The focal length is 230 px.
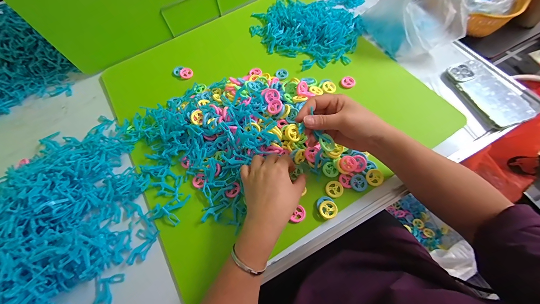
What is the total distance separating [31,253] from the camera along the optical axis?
33.1cm

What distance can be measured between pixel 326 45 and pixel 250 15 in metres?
0.232

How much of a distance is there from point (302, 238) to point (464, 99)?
0.431 meters

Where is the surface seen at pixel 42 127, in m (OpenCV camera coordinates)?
(-0.506, -0.055, 0.516)

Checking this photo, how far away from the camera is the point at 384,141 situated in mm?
341

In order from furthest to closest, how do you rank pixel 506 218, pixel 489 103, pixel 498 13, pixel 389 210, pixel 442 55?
1. pixel 389 210
2. pixel 498 13
3. pixel 442 55
4. pixel 489 103
5. pixel 506 218

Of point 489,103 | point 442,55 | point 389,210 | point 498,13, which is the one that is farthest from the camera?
point 389,210

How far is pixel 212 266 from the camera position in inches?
14.78

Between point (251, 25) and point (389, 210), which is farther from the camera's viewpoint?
point (389, 210)

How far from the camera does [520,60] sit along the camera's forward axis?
1009 mm

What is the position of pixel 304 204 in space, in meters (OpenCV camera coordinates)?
(0.061, 0.090, 0.403)

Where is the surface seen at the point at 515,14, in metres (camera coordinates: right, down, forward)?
(0.597, -0.334, 0.565)

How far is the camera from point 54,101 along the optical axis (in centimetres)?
54.8

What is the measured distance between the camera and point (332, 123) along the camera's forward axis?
0.328 meters

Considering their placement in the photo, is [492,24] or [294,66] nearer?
[294,66]

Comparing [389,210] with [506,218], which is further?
[389,210]

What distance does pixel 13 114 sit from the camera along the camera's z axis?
20.95 inches

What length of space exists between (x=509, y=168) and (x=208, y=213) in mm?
972

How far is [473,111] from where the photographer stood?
1.512 feet

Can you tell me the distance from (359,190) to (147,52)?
61.5 centimetres

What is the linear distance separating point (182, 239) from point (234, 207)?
4.01 inches

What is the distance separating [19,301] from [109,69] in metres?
0.477

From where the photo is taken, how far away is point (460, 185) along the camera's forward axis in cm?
34.2
